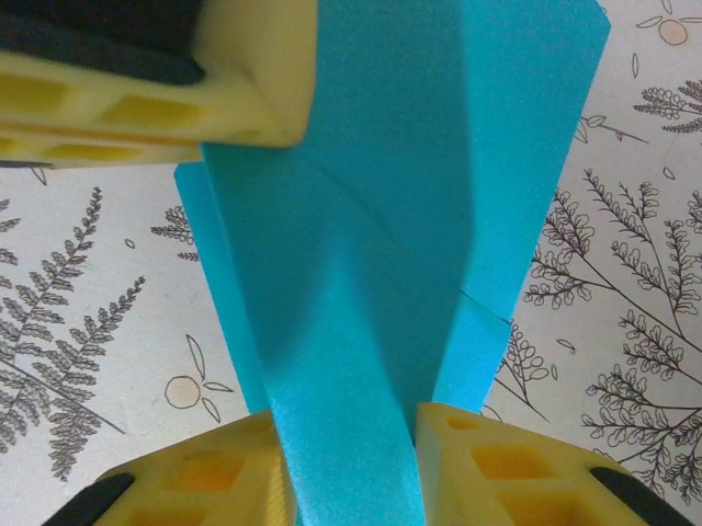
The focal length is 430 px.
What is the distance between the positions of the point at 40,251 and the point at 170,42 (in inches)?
4.25

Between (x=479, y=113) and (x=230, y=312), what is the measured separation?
85 mm

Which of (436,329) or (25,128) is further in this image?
(436,329)

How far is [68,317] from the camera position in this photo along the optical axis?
107 millimetres

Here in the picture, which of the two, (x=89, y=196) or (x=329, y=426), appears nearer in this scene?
(x=329, y=426)

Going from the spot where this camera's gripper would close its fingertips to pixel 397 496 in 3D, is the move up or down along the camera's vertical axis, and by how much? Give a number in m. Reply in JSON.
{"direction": "down", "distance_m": 0.018}

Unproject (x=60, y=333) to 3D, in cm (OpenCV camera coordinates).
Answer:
(-7.3, 1.8, 10.6)

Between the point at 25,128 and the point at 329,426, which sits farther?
the point at 329,426

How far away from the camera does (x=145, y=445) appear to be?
10.1 cm

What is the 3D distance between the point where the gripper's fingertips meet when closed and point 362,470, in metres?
0.01

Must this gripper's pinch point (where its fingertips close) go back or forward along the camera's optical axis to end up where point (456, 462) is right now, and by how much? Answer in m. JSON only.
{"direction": "back", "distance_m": 0.027}

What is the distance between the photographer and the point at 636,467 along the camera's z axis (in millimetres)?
105

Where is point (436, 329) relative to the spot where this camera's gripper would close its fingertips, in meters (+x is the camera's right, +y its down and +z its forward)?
(0.018, -0.020, 0.009)

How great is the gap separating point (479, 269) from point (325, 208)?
47 millimetres

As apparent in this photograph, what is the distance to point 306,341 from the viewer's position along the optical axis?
8.6cm

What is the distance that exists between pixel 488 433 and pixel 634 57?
0.414 feet

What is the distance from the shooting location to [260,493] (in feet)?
0.20

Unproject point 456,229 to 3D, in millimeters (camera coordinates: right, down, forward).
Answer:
(26, -8, 109)

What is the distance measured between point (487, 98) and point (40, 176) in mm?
124

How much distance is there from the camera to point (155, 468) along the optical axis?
66mm

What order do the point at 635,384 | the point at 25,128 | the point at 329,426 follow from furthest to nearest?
1. the point at 635,384
2. the point at 329,426
3. the point at 25,128

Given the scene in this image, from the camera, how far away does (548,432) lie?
0.348ft

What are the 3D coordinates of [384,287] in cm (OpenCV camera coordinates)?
(0.7, 0.6, 9.6)

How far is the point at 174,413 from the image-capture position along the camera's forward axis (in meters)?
0.10

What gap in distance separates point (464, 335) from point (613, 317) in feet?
0.14

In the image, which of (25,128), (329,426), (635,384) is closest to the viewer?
(25,128)

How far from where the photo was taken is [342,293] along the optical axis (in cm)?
8.9
